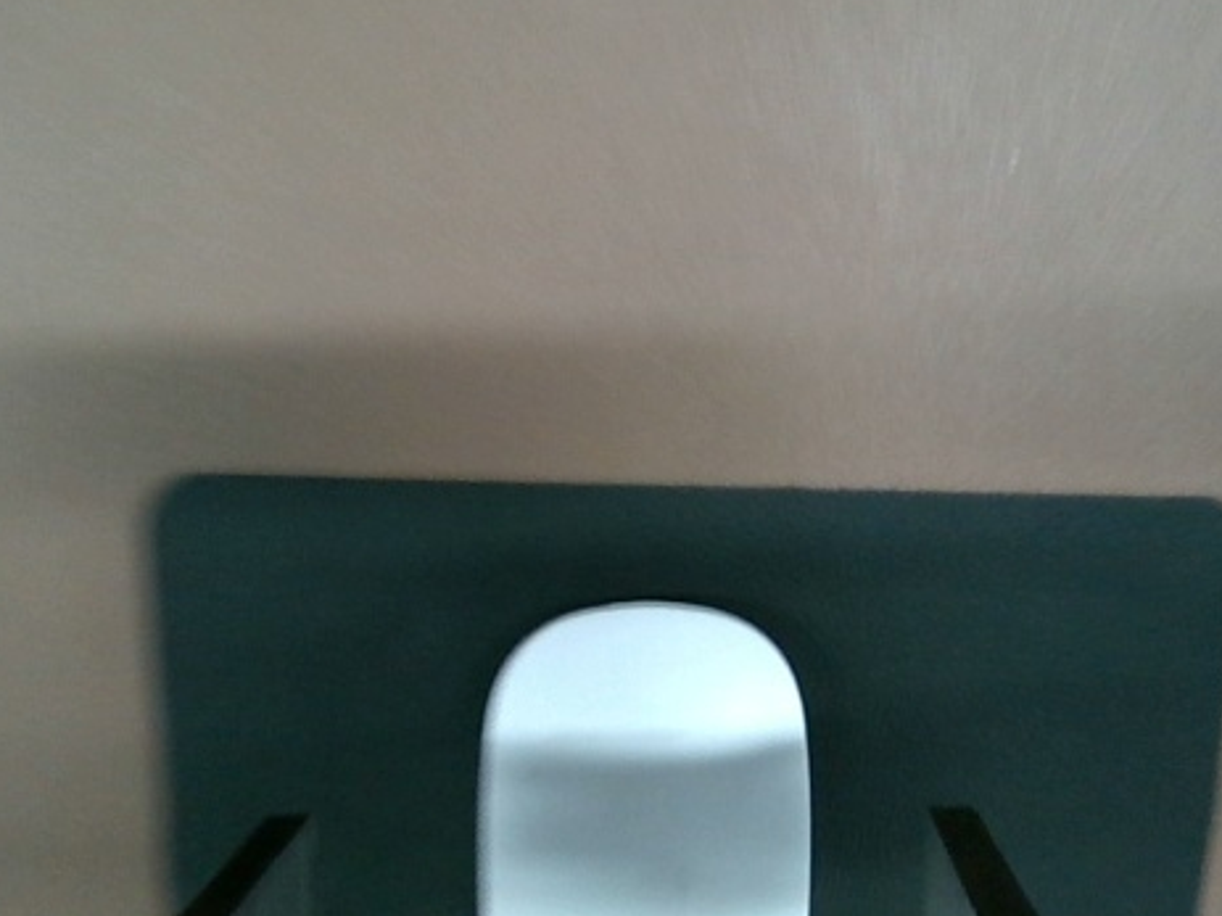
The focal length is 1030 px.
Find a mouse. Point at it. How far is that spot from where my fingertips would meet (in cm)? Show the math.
Where the fingertips would meet: pixel (627, 831), depth ~ 16.4 cm
Mouse: pixel (645, 819), depth ~ 18.0 cm
Forward = object depth - fingertip depth = 18.0 - 16.4 = 1.6 cm
Right of the fingertips ~ 0.2 cm
Down from the fingertips ~ 0.4 cm
Straight-line distance = sqrt(forward**2 + right**2 + down**2) = sqrt(1.6**2 + 0.2**2 + 0.4**2) = 1.7 cm
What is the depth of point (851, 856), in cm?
20.4
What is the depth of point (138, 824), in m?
0.20
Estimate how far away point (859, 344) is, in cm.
18.4
